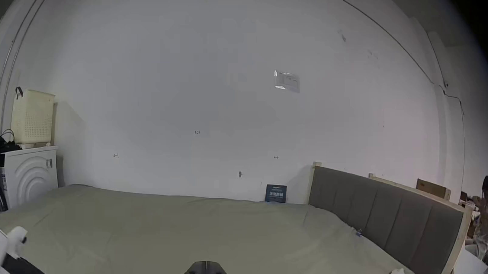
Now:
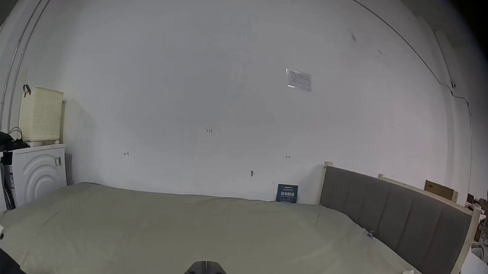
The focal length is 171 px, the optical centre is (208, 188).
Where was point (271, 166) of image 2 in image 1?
[260, 166]
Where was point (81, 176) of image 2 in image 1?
[72, 177]
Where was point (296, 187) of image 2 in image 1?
[284, 188]
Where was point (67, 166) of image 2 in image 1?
[58, 168]
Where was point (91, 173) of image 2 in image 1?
[82, 175]
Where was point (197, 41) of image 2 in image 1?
[187, 43]
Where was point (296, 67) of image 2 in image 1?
[286, 68]
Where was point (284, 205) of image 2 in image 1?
[273, 205]
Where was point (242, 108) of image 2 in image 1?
[231, 109]
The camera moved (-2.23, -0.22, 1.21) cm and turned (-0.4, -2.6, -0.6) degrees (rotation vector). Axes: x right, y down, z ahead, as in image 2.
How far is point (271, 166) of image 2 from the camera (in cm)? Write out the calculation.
In image 1: (260, 166)
Lens distortion: small
With the camera's turn undone = (260, 166) rotated by (0.4, 2.6, 0.6) degrees = (269, 165)
Disparity in x = 269 - 271 = -2 px, too small to triangulate
Depth ≈ 122.4 cm
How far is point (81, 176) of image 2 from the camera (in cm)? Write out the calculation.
In image 1: (72, 177)
Lens distortion: too large to triangulate
Depth ≈ 129.8 cm
